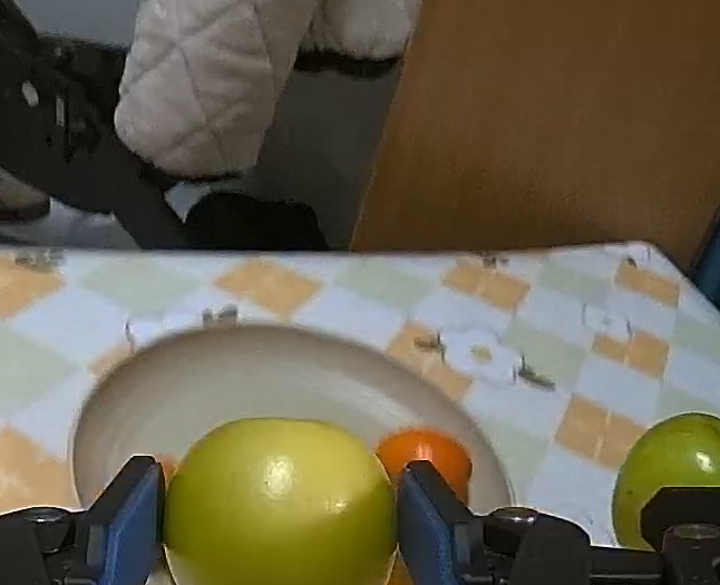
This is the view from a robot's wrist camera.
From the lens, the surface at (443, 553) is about 12 cm away.
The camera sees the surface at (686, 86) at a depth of 65 cm.
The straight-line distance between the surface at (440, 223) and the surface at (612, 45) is 22 cm.
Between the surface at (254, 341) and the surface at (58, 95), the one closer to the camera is the surface at (254, 341).
